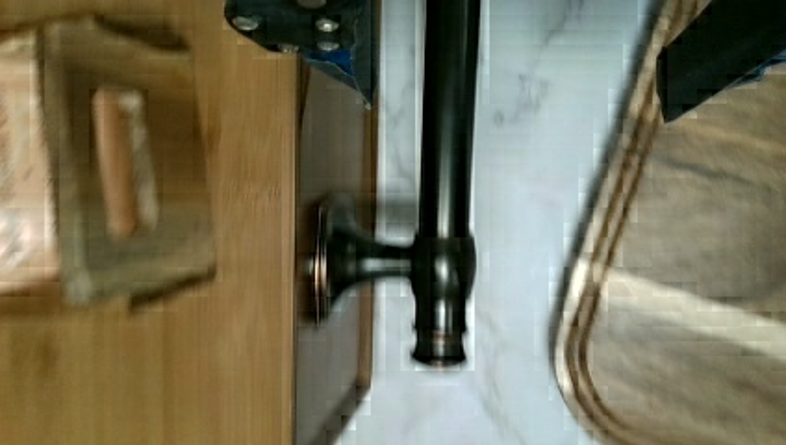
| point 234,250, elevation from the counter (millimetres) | 125 |
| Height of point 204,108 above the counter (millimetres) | 126 |
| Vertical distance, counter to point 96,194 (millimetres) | 180 |
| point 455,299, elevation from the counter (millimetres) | 81 |
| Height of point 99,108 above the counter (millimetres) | 176 |
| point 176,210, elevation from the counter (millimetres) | 145 |
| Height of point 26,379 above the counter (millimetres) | 124 |
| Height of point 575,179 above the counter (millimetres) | 0 |
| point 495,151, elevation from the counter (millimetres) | 0 |
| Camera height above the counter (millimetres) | 310 |
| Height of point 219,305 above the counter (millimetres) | 125 |
